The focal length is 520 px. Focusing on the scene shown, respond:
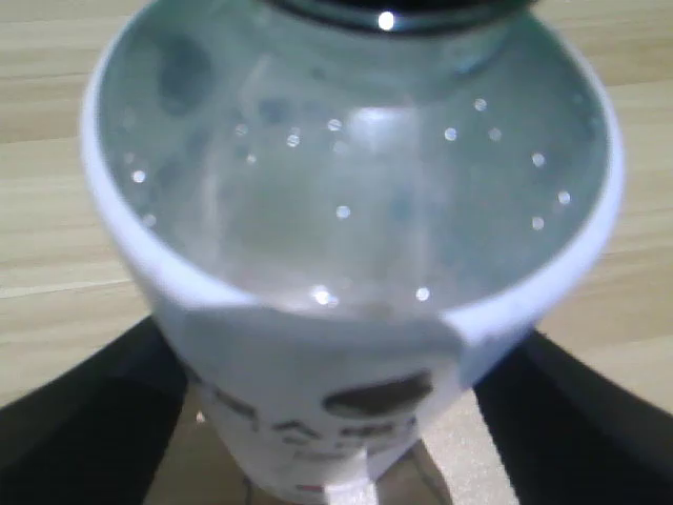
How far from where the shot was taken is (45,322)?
7.98 inches

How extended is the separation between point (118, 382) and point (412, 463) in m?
0.13

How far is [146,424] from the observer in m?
0.10

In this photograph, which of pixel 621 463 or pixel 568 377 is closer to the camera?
pixel 621 463

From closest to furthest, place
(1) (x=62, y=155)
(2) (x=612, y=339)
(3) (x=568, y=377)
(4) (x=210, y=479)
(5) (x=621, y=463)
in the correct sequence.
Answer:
(5) (x=621, y=463)
(3) (x=568, y=377)
(4) (x=210, y=479)
(2) (x=612, y=339)
(1) (x=62, y=155)

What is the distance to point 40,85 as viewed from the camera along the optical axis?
272 millimetres

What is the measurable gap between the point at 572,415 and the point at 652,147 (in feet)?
0.80

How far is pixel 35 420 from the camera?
0.07 m

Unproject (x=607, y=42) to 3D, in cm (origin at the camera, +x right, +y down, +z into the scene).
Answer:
(16.7, -11.7, 32.0)

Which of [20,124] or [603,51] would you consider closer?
[20,124]

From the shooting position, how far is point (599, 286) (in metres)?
0.23

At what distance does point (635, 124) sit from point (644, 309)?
114 millimetres

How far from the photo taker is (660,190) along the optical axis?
258mm

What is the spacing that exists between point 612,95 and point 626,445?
0.28 metres

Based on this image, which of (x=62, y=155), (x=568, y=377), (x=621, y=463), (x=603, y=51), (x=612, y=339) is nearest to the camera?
(x=621, y=463)

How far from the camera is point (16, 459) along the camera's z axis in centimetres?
6.2

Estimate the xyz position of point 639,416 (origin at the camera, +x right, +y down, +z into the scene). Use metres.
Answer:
(0.045, 0.027, 0.078)

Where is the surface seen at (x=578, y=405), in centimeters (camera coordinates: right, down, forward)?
(3.8, 2.7, 8.1)

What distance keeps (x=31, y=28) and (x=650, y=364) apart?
1.160 ft

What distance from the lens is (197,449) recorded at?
0.592ft

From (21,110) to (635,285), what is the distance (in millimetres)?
302

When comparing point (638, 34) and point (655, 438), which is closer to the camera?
point (655, 438)

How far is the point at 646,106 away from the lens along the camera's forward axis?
29.1 cm
